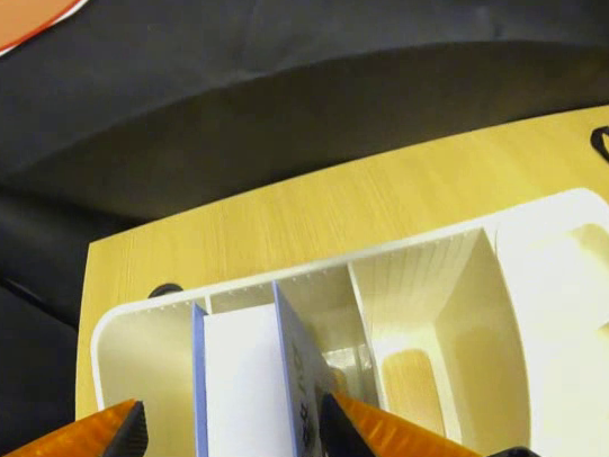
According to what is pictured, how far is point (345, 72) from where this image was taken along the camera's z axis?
0.359m

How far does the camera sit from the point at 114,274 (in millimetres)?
466

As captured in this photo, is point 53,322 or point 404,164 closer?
point 404,164

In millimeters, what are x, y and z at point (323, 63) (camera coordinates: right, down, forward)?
(28, -196, 345)

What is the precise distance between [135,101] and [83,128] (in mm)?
69

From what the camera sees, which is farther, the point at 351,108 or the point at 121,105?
the point at 351,108

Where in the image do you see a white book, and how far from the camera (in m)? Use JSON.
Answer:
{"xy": [254, 429], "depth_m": 0.117}

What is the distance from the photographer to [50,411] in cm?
52.2

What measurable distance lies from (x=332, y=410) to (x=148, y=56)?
354 millimetres

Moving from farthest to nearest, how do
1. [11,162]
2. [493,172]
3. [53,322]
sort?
1. [53,322]
2. [493,172]
3. [11,162]

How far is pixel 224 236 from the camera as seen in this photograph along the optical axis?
461 millimetres

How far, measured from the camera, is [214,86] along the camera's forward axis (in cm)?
33.7

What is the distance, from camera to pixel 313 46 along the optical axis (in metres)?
0.327

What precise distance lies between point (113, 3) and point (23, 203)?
0.326m

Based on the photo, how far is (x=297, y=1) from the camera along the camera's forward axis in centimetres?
28.3

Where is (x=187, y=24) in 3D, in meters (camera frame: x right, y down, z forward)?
(-0.096, -0.220, 0.275)

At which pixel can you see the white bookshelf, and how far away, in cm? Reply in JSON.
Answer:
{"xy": [530, 294], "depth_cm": 17.9}

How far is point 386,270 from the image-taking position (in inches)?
8.37

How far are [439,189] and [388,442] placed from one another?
1.290 ft
